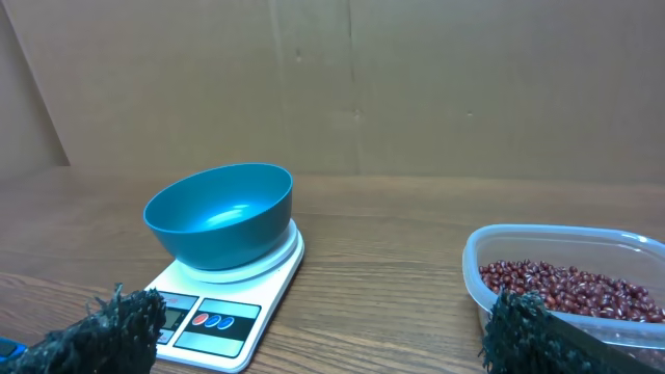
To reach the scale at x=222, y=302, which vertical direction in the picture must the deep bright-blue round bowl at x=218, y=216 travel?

down

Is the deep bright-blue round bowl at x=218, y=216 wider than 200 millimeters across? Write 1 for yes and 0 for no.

0

